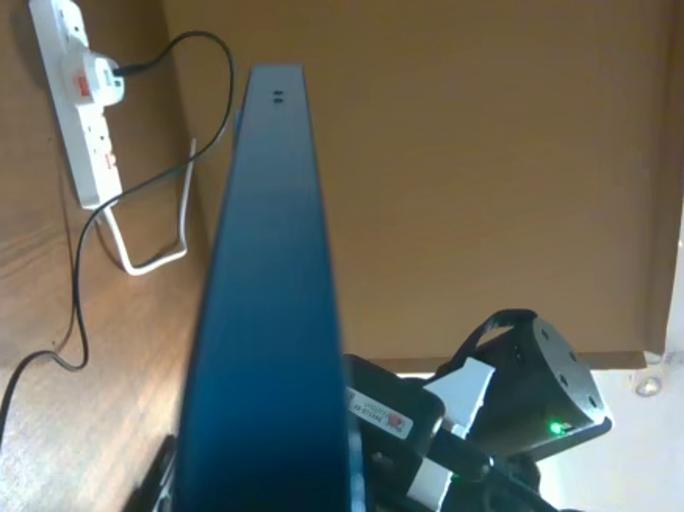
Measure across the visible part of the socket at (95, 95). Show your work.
Physical size ≈ 6.8 cm
Endpoints: (55, 106), (122, 89)
Size in pixels = sqrt((122 - 55)^2 + (106 - 89)^2) = 69 px
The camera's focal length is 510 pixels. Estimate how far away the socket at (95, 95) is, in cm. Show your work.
Distance = focal length * physical size / size in pixels = 510 * 6.8 / 69 = 50.3 cm
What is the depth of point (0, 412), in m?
0.401
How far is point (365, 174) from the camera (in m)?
0.857
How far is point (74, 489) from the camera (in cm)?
48.6
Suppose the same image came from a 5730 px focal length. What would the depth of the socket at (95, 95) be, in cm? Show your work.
Distance = focal length * physical size / size in pixels = 5730 * 6.8 / 69 = 564.7 cm
